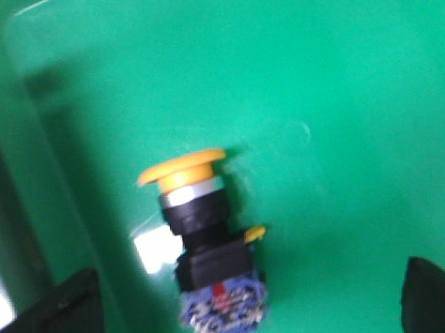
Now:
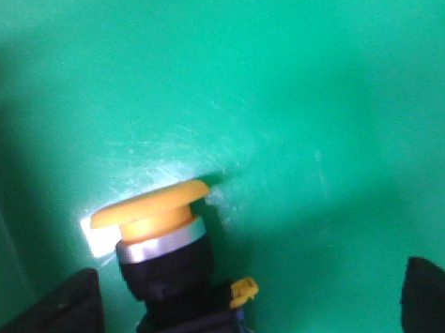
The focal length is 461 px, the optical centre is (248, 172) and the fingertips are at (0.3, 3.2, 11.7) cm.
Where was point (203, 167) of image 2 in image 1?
[222, 145]
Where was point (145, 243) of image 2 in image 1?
[178, 191]
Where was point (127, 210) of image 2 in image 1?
[164, 167]
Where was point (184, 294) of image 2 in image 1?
[209, 228]
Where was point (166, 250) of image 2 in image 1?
[194, 197]
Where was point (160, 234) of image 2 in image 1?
[189, 185]
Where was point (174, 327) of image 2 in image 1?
[202, 254]
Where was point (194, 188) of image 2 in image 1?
[215, 152]
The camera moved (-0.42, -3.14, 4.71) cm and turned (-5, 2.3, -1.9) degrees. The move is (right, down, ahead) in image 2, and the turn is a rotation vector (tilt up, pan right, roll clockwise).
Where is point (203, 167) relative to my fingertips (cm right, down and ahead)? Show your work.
In image 1: (222, 145)
Lens distortion: small
With the camera's turn undone = (222, 145) rotated by (5, -2.3, 1.9) degrees = (205, 103)
Disparity in y = 103 - 167 = -64 px
Pixels from centre = 103 - 172 = -69 px
Depth = (focal length * move down - pixels from centre * move ahead) / disparity = (461 * (-3.14) - (-69) * 4.71) / (-64) = (-1447.54 - (-324.99)) / (-64) = -1122.55 / (-64) = 17.5 cm
Right of the camera = (x - centre x) * depth / focal length = (203 - 248) * 17.5 / 461 = -1.7 cm
Down from the camera = (y - centre y) * depth / focal length = (167 - 172) * 17.5 / 461 = -0.2 cm
Offset = (right, down, depth) - fingertips = (-1.7, -0.2, 17.5) - (0.3, 3.2, 11.7) = (-2.0, -3.4, 5.8) cm
Would closing now pinch that exact spot? no
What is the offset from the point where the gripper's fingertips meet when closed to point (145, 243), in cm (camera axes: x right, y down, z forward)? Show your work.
In image 1: (178, 191)
Lens distortion: small
With the camera's turn undone = (178, 191) rotated by (5, -2.3, 1.9) degrees = (159, 148)
Disparity in y = 148 - 243 = -95 px
Pixels from centre = 148 - 172 = -24 px
Depth = (focal length * move down - pixels from centre * move ahead) / disparity = (461 * (-3.14) - (-24) * 4.71) / (-95) = (-1447.54 - (-113.04)) / (-95) = -1334.5 / (-95) = 14.0 cm
Right of the camera = (x - centre x) * depth / focal length = (145 - 248) * 14.0 / 461 = -3.1 cm
Down from the camera = (y - centre y) * depth / focal length = (243 - 172) * 14.0 / 461 = 2.2 cm
Offset = (right, down, depth) - fingertips = (-3.1, 2.2, 14.0) - (0.3, 3.2, 11.7) = (-3.4, -1.0, 2.3) cm
Would closing now pinch that exact spot? no
